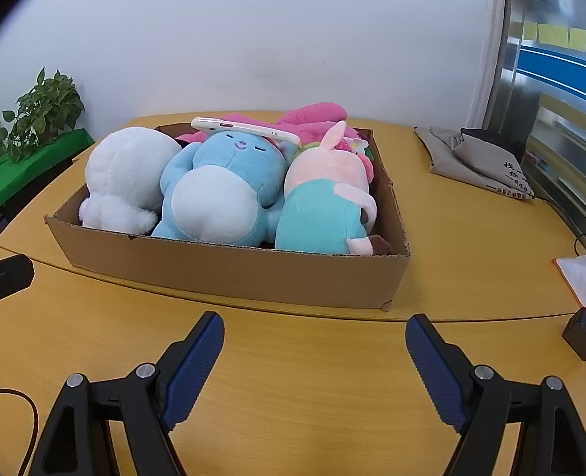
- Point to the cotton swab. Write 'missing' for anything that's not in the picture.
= missing
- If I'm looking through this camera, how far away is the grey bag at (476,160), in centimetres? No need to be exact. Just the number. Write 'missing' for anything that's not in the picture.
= 54
